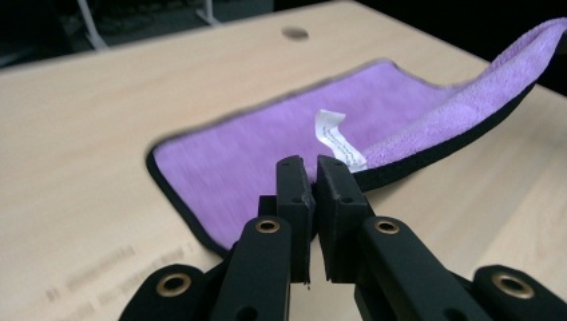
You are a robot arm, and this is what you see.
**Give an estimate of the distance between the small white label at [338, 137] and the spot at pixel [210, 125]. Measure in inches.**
About 5.8in.

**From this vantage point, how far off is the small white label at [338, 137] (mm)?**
Close to 329mm.

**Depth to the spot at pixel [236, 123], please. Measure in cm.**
Its depth is about 33.4cm.

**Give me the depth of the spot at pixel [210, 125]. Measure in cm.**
Roughly 32.8cm from the viewpoint.

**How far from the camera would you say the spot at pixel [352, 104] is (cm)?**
I'd estimate 37.8cm.

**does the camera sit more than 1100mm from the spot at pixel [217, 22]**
yep

